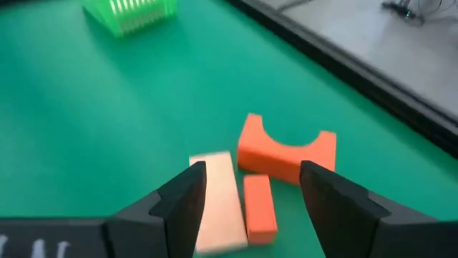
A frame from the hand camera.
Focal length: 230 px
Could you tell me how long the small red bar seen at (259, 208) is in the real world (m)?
0.040 metres
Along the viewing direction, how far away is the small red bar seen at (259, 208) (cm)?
13.0 centimetres
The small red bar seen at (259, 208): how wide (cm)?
1.6 centimetres
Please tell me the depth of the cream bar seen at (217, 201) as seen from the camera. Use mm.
144 millimetres
